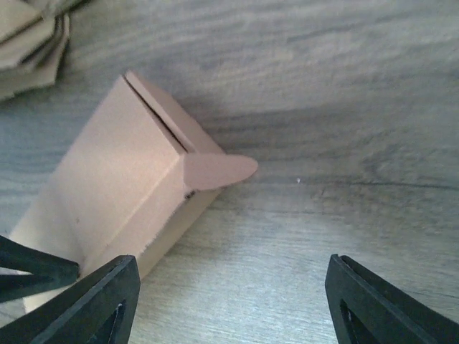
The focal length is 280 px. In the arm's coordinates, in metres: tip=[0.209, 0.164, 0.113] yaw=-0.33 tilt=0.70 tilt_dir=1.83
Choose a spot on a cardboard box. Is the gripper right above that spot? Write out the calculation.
Cardboard box: pixel (142, 170)
Where the gripper would land: (297, 241)
Error right in the picture ≈ -0.077 m
Error up in the picture ≈ 0.045 m
Picture right, in the arm's axes = (cos(yaw), sin(yaw)) = (cos(-0.33), sin(-0.33)) = (0.946, -0.324)
Picture up, in the arm's axes = (-sin(yaw), cos(yaw)) = (0.324, 0.946)
Move = error right * picture right + error up * picture up = -0.077 * (0.946, -0.324) + 0.045 * (0.324, 0.946) = (-0.058, 0.068) m
Target = tip + move = (0.209, 0.164) + (-0.058, 0.068) = (0.151, 0.232) m
Distance to move = sqrt((-0.058)^2 + 0.068^2) = 0.089 m
Lined up (within 0.02 m)? 0.089 >= 0.02, so no
